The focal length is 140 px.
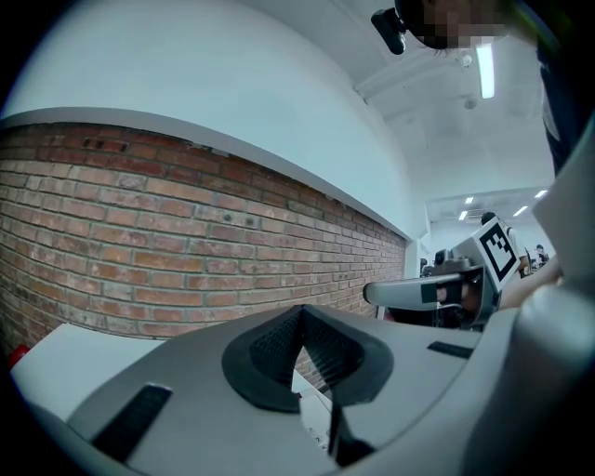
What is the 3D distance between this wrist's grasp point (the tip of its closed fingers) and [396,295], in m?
0.094

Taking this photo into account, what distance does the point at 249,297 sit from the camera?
505 mm

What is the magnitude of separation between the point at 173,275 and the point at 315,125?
0.852 m

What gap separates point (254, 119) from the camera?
39.0 centimetres

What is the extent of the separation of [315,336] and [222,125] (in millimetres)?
531

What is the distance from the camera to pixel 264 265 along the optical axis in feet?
1.816

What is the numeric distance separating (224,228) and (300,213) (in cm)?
36.1

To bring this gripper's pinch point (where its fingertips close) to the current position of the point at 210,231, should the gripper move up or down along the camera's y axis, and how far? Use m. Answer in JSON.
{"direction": "up", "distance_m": 0.071}

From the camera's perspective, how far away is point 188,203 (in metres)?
0.389

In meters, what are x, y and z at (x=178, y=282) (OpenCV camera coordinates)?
(-0.389, 0.148, 0.357)

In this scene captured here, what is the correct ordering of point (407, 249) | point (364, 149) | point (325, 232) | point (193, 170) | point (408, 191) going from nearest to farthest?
point (193, 170), point (325, 232), point (364, 149), point (408, 191), point (407, 249)

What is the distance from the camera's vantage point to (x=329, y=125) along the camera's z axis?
0.651 metres

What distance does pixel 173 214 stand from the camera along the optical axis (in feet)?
1.181

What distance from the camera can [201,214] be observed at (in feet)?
1.368

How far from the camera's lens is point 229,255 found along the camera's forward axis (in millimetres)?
470

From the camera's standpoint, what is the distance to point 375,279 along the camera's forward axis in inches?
46.93

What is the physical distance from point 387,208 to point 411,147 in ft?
6.804

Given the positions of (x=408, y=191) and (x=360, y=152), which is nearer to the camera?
(x=360, y=152)

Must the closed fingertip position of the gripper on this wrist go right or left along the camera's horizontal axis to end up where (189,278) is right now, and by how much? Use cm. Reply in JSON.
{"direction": "left", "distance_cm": 36.8}

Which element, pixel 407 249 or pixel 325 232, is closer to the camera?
pixel 325 232

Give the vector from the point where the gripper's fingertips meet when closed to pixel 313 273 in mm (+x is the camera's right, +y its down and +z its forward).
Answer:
(69, 144, 607)

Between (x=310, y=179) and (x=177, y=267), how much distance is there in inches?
24.25

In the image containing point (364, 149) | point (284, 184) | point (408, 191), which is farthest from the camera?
point (408, 191)

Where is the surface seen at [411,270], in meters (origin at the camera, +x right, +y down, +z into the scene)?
(1.904, 0.575, 1.970)

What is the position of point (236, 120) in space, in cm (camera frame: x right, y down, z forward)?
(-20.1, -37.5, 35.3)

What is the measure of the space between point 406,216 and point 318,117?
172.0 cm

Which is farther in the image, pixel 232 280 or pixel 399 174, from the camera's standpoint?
pixel 399 174
